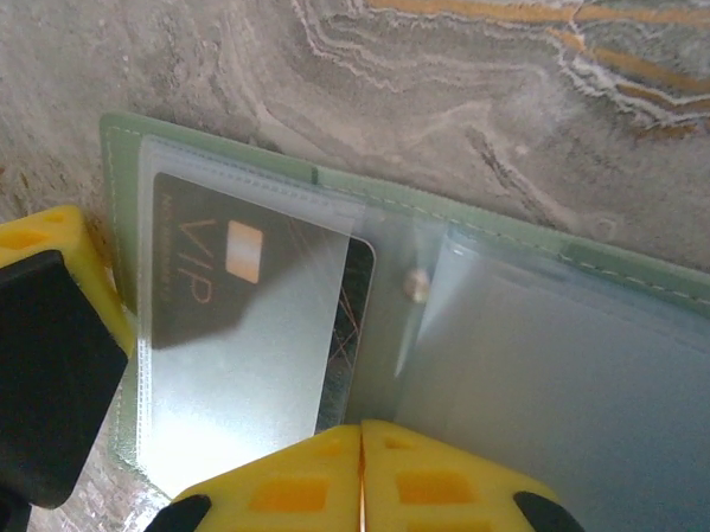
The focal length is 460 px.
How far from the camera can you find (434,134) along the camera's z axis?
3.06 inches

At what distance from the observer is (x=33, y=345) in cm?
9.0

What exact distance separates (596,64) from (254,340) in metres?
0.083

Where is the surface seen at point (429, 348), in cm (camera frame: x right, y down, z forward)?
(1.4, 1.5, 8.6)

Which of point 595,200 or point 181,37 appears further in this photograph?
point 181,37

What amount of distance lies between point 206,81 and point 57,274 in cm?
5.0

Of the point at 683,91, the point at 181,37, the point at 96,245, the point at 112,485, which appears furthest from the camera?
the point at 112,485

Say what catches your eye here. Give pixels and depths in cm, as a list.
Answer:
- open pale green card holder (215, 151): 10.0 cm

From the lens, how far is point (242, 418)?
4.46 inches

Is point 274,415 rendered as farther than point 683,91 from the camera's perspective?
Yes

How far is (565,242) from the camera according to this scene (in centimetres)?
7.2

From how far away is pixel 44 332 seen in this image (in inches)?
3.63

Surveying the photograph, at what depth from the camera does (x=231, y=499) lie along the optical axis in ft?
0.208

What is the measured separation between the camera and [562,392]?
0.250 ft

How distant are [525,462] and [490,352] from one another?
0.071ft

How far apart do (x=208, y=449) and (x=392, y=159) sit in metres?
0.092

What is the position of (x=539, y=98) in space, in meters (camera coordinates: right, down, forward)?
(0.028, -0.025, 0.069)

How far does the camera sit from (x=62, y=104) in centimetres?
12.2
